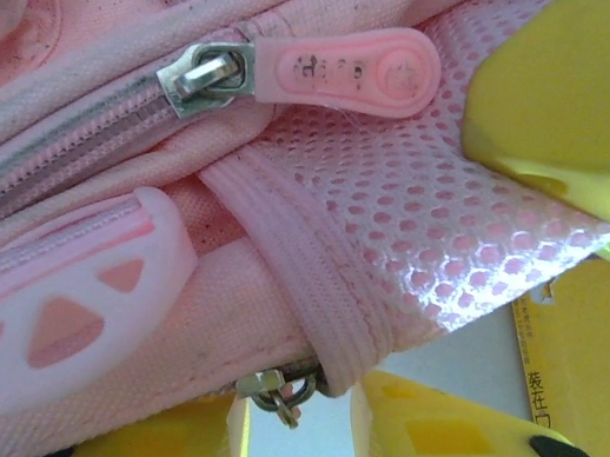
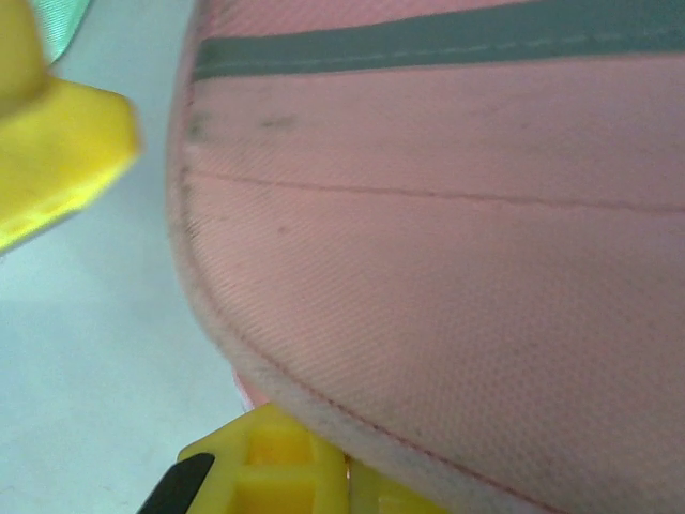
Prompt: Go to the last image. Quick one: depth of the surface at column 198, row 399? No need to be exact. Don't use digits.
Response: Nine inches.

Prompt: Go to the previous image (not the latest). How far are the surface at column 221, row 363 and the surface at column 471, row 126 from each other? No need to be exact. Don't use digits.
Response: Two inches.

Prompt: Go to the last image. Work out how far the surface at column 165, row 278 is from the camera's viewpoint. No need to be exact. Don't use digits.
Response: Ten inches.

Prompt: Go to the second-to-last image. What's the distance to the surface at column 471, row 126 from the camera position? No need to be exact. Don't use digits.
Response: Three inches.

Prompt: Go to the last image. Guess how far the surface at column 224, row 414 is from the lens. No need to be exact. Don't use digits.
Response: Nine inches.

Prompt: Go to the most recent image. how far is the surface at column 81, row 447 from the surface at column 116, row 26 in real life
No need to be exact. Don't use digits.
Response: Eleven inches.

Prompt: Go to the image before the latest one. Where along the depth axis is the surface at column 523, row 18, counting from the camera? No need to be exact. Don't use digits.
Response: Three inches.

